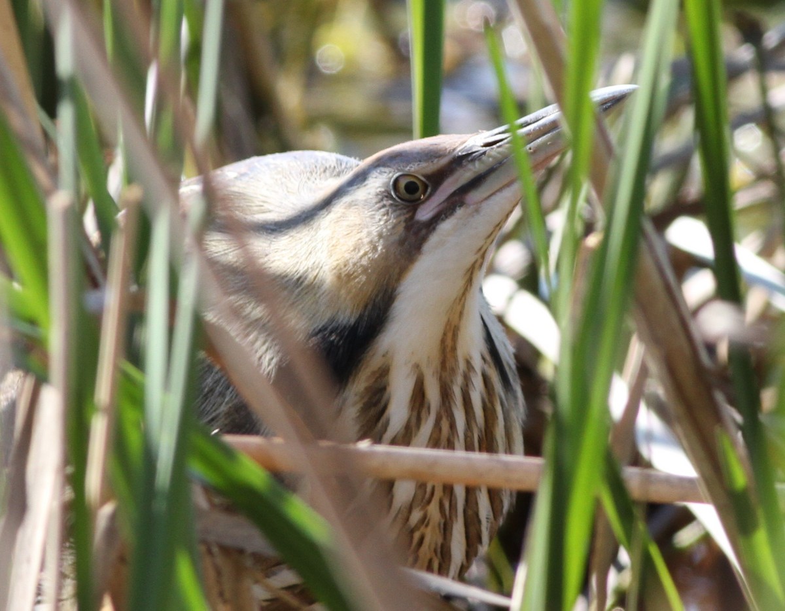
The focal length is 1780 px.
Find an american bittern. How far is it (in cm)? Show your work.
Position in the image: (390, 302)
Opposite edges: (354, 161), (460, 573)
Size in the image = √((460 − 354)² + (573 − 161)²) = 425 px
Physical size ≈ 17.1 cm
Depth = focal length × physical size / size in the image = 1780 × 17.1 / 425 = 71.6 cm
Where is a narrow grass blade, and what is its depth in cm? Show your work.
Position in the image: (521, 163)
Opposite edges: (487, 27), (551, 290)
Size in the image = √((551 − 487)² + (290 − 27)²) = 271 px
Physical size ≈ 8.9 cm
Depth = focal length × physical size / size in the image = 1780 × 8.9 / 271 = 58.5 cm
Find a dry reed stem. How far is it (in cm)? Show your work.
Position in the image: (455, 466)
Opposite edges: (224, 439), (702, 494)
Size in the image = √((702 − 224)² + (494 − 439)²) = 481 px
Physical size ≈ 16.2 cm
Depth = focal length × physical size / size in the image = 1780 × 16.2 / 481 = 60.0 cm
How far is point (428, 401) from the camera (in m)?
0.732
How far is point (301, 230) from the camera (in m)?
0.731
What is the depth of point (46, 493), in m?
0.552
